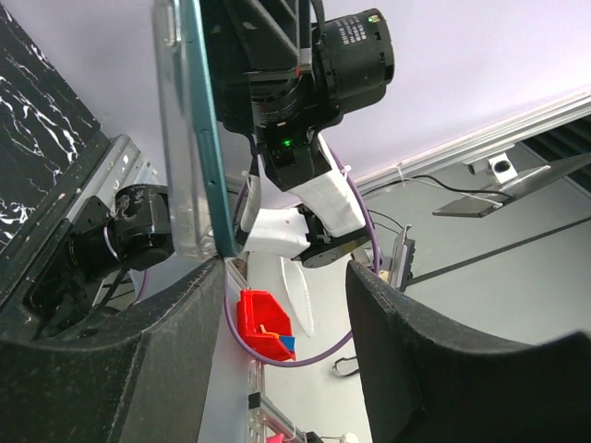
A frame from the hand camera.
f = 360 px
How far away does point (367, 385) sit from the point where this was shot in millimetres? Answer in JSON.
Answer:
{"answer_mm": 111}
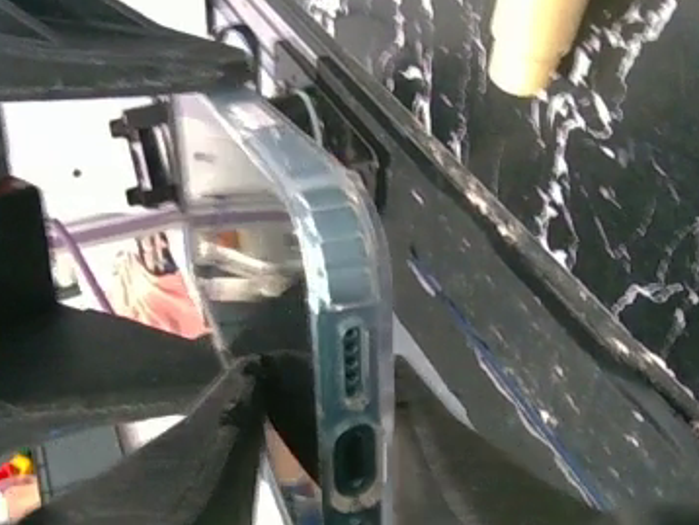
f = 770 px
How far away does point (576, 408) sit from the point where this was shot in millimetres? Answer in JSON.
Answer:
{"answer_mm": 367}
